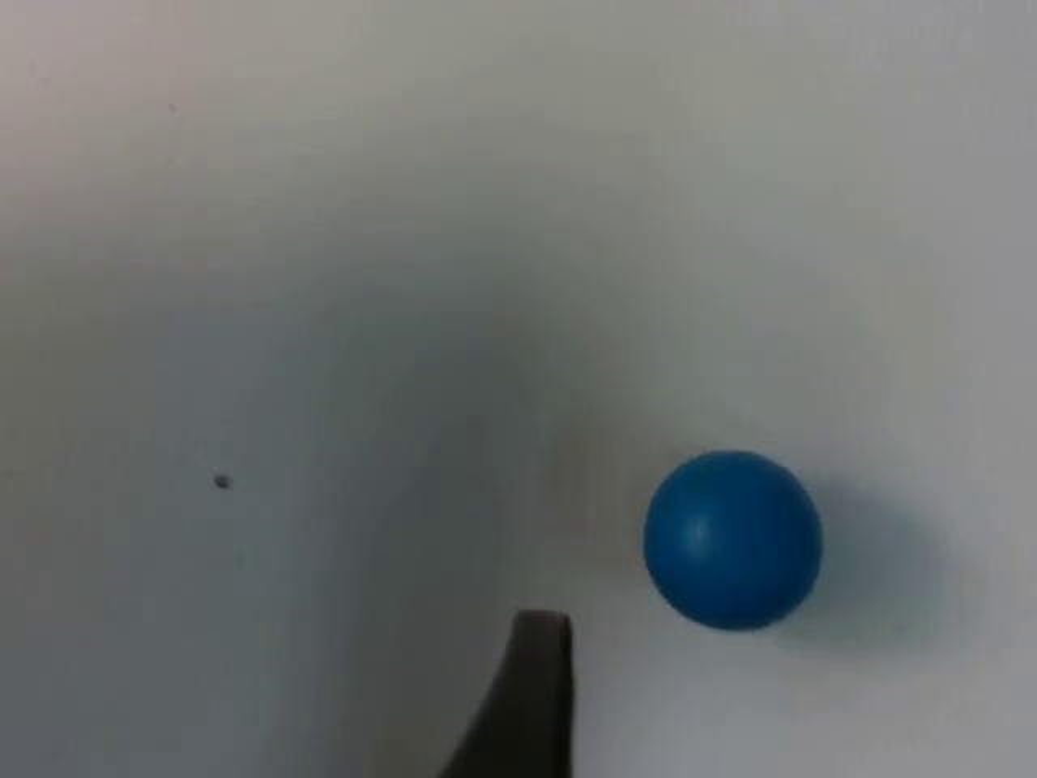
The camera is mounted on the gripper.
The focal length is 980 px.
Prompt: open gripper how much for the ball? Give it in centimetres.
Response: The true width of the ball is 4.1 cm.

